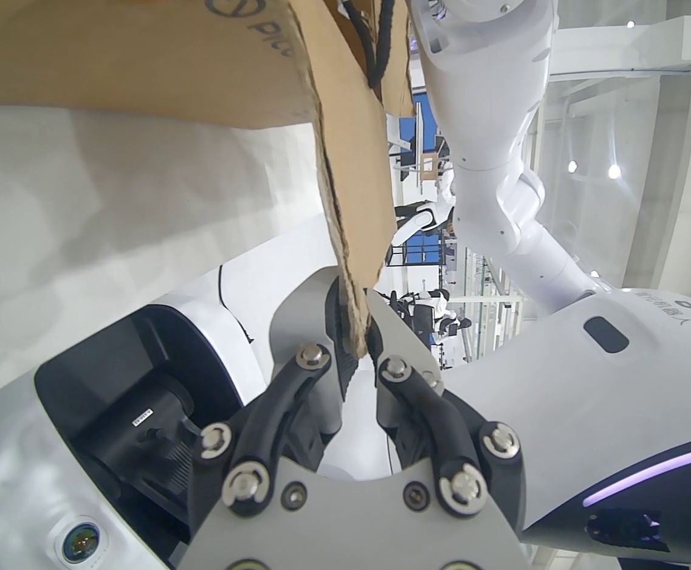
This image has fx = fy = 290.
> The point at 305,364 — depth?
I'd say 3.5 inches.
> What's the as-the-crow-flies distance from the point at 645,275 to the point at 451,443?
Somewhere around 259.0 inches.
> Looking at this photo, what's the depth of the point at 112,358?
22.1 inches, roughly.
